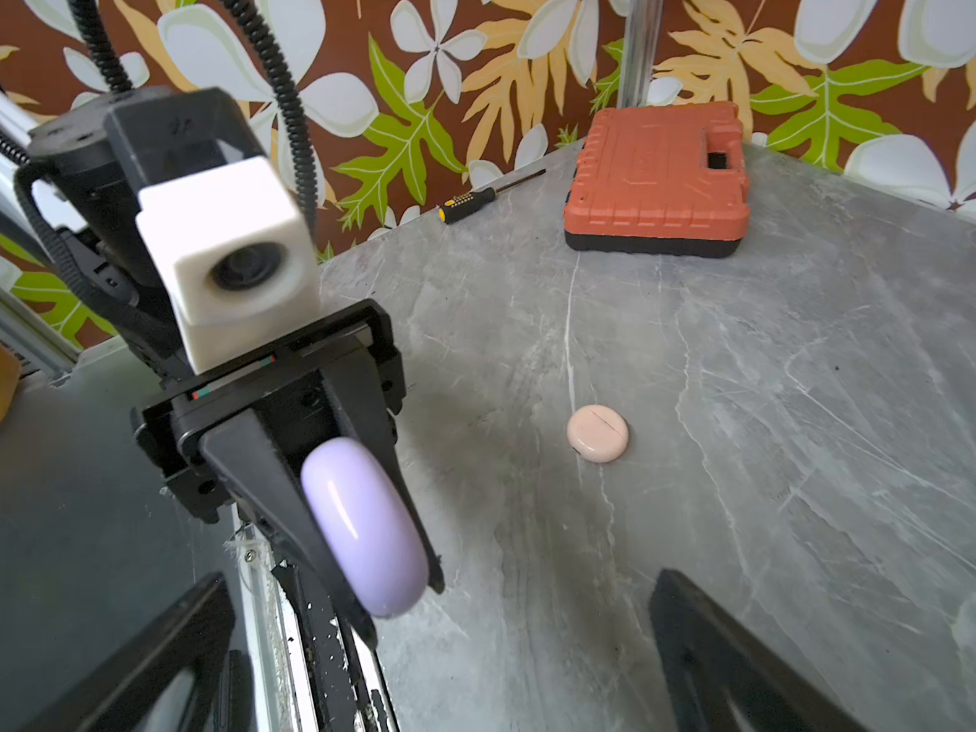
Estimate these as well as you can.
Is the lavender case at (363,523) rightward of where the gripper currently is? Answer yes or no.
no
